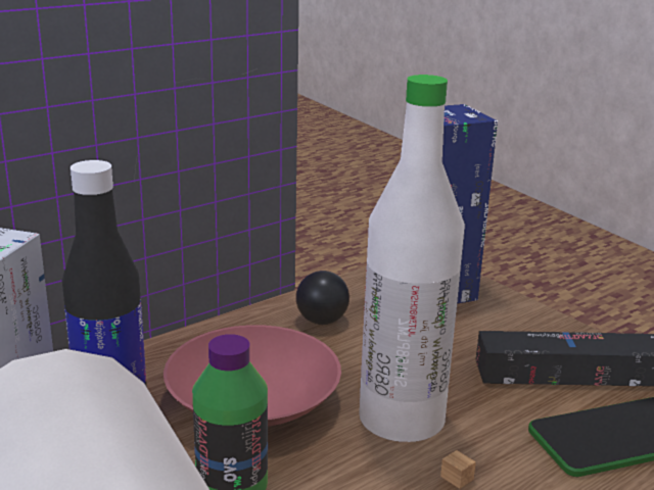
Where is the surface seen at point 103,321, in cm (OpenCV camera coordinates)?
(-17.5, 6.0, 67.5)

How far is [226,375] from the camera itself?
0.620 m

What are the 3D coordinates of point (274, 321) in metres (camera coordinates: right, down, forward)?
(-0.056, 0.081, 0.915)

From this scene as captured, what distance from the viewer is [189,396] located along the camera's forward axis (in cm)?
76.2

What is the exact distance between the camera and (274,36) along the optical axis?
1.195 metres

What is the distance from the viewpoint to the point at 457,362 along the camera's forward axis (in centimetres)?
84.9

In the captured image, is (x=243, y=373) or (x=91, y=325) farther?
(x=91, y=325)

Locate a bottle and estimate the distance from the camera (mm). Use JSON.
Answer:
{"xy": [231, 419], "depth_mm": 620}

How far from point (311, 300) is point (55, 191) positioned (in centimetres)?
39.0

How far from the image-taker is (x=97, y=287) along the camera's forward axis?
66.5 centimetres

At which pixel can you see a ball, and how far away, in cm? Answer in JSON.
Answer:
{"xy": [322, 297], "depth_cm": 87.8}

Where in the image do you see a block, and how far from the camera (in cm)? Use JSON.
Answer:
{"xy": [458, 469], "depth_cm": 67.2}

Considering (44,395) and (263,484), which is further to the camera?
(263,484)

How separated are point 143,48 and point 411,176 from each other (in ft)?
1.799

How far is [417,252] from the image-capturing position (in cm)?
65.9

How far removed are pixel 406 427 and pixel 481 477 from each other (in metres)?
0.074

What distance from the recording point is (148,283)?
47.32 inches

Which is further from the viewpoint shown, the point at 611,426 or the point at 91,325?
the point at 611,426

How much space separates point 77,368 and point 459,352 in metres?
0.608

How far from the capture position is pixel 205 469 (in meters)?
0.644
